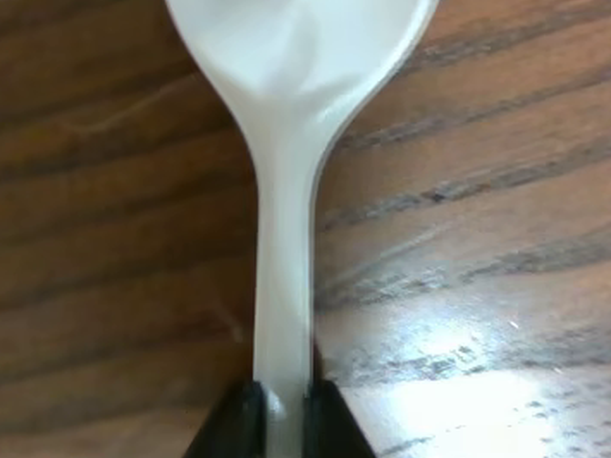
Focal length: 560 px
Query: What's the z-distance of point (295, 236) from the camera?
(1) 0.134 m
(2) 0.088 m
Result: 2
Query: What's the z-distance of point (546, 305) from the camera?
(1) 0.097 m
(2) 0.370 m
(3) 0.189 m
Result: 1
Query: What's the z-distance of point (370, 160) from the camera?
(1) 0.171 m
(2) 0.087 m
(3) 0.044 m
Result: 2
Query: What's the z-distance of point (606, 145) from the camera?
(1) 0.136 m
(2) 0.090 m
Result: 2
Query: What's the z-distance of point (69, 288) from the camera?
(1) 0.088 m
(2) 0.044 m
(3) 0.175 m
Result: 1
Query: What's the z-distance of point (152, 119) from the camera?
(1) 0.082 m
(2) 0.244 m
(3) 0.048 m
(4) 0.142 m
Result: 1
